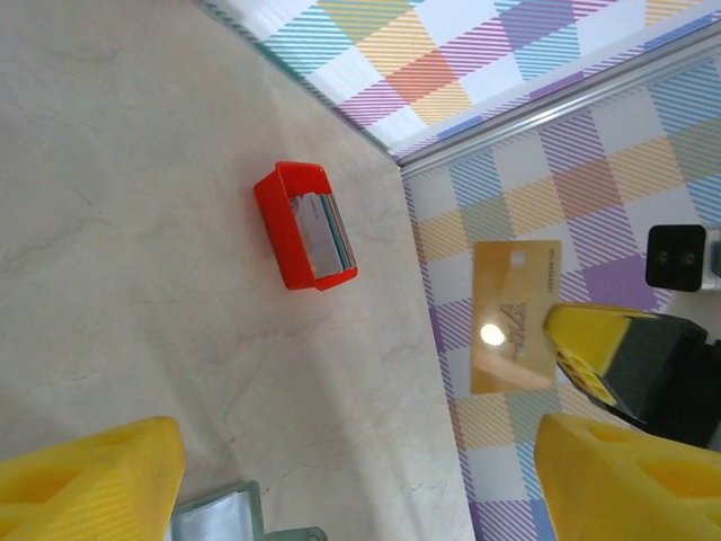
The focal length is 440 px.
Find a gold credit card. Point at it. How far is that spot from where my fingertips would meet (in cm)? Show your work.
Where the fingertips would meet: pixel (357, 439), depth ~ 9.3 cm
Gold credit card: pixel (516, 273), depth ~ 24.2 cm
Forward = object depth - fingertip depth = 24.2 - 9.3 = 14.9 cm
Right of the fingertips ~ 8.8 cm
Down from the fingertips ~ -3.4 cm
Total distance = sqrt(forward**2 + right**2 + down**2) = sqrt(14.9**2 + 8.8**2 + (-3.4)**2) = 17.6 cm
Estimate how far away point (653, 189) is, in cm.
70.5
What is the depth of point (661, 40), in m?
0.69
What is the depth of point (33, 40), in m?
0.29
